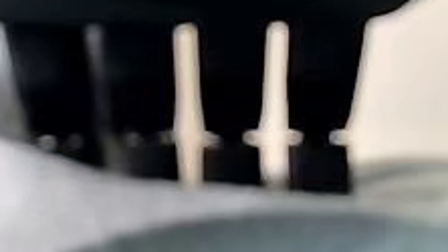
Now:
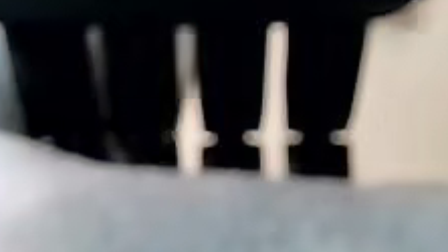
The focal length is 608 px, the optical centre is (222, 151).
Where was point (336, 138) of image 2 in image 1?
on the gripper
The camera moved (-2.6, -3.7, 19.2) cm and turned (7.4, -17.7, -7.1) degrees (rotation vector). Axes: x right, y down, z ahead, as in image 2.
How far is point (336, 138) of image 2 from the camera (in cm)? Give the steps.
In image 1: it moves with the camera, so can't triangulate
Depth ~ 12.3 cm
